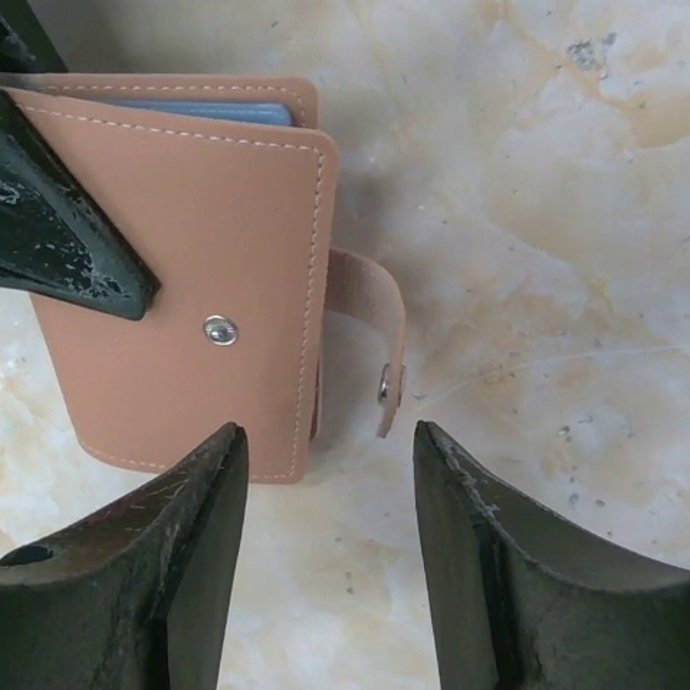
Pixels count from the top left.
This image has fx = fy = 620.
distance from camera to the card holder near column 213, row 187 ... 13 centimetres
